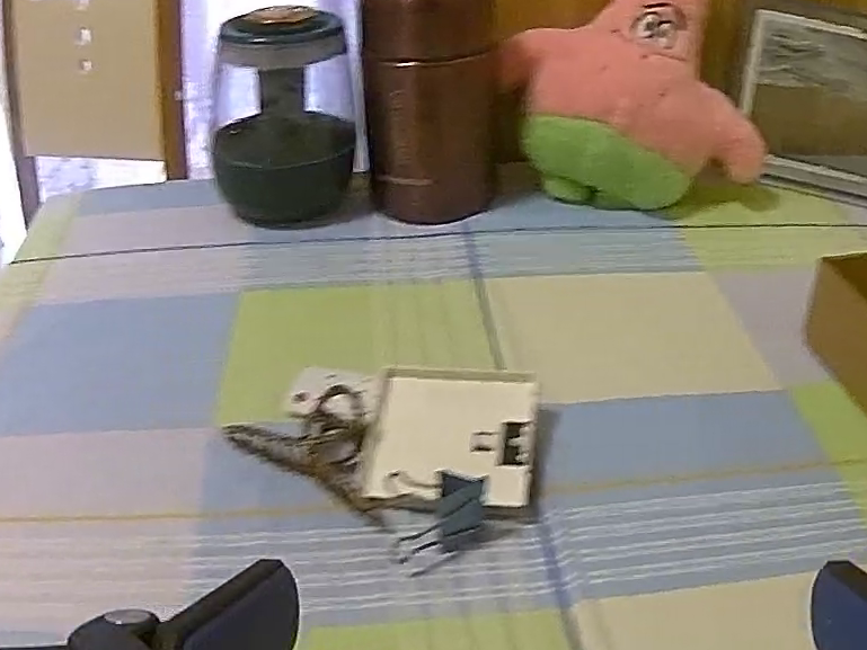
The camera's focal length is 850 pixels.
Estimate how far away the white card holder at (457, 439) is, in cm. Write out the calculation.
Real size ~ 9.1 cm
Edge pixels: (367, 430), (536, 444)
Size in pixels = sqrt((536 - 367)**2 + (444 - 430)**2) = 170 px
Depth = focal length * real size / size in pixels = 850 * 9.1 / 170 = 45.5 cm
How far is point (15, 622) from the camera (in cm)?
33.1
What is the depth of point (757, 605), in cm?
38.1
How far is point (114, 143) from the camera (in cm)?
119.1
